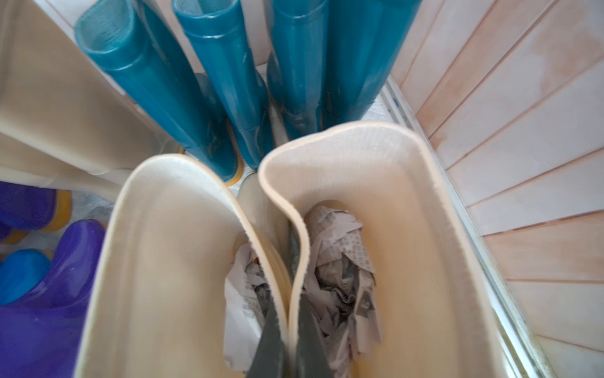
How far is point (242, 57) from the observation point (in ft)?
0.54

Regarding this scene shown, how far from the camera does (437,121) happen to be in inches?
15.09

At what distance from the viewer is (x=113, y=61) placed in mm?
143

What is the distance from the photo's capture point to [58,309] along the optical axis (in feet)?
0.92

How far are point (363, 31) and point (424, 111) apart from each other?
1.068ft

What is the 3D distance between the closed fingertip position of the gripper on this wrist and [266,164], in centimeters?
6.1

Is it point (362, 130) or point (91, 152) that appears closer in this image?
point (362, 130)

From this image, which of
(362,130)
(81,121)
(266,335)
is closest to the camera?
(266,335)

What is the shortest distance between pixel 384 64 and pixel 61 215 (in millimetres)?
567

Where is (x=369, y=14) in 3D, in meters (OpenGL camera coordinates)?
(0.055, 0.109, -0.144)

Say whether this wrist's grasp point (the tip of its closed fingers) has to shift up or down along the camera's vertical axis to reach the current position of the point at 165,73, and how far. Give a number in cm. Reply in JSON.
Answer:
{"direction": "up", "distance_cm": 13.5}

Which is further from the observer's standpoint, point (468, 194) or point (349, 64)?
point (468, 194)

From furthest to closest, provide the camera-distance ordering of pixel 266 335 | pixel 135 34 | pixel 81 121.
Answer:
pixel 81 121 → pixel 135 34 → pixel 266 335

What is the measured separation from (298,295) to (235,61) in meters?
0.16

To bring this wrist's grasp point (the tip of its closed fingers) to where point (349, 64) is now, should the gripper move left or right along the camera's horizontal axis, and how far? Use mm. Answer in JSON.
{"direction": "right", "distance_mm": 51}

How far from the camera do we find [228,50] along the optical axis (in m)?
0.15

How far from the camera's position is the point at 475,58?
0.29 metres

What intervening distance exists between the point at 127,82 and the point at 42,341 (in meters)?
0.32

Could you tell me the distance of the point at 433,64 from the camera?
0.36m

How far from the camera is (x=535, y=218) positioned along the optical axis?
27.0 centimetres

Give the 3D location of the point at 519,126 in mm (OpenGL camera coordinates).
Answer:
(285, 69, -261)

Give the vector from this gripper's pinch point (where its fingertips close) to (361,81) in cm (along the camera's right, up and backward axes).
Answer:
(6.6, 14.2, -10.1)

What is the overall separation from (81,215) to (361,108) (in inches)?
20.93

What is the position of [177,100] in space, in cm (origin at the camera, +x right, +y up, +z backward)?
(-10.1, 7.2, -19.0)

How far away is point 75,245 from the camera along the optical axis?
0.33m

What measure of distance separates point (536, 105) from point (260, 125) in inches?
12.50
